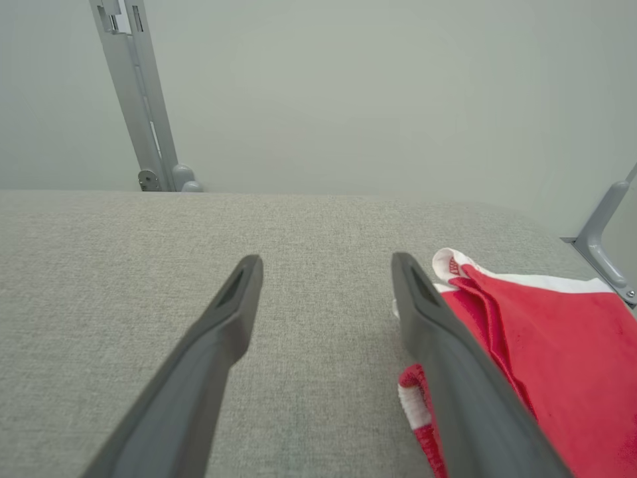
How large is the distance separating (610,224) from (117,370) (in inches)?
39.61

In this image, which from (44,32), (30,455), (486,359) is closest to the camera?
(486,359)

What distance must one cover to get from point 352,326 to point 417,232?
0.13m

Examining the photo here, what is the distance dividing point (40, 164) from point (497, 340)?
0.78 m

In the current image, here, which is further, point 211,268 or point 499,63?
point 499,63

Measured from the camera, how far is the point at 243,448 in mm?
146

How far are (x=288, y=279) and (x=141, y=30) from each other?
19.47 inches

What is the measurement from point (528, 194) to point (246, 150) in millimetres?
605

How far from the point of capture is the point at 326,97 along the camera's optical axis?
0.56 metres

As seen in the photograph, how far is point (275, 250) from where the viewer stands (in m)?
0.26

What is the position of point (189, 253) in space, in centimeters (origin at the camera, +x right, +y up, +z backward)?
(-9.7, -1.1, -24.5)

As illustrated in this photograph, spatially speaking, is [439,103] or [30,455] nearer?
[30,455]

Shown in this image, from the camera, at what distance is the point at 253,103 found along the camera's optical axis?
56.5cm

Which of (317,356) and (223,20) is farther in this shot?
(223,20)

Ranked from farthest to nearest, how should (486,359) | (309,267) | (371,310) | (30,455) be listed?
(309,267) > (371,310) > (30,455) > (486,359)

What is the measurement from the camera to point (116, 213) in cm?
29.1

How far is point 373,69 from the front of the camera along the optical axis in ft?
1.77

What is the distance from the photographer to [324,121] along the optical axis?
0.59 meters

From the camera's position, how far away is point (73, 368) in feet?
0.55

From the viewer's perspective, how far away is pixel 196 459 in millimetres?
61

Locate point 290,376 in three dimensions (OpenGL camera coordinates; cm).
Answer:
(-1.5, -7.3, -17.4)

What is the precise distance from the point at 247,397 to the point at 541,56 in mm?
669

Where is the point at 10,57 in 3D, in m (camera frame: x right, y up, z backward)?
(-0.484, 0.286, -0.486)
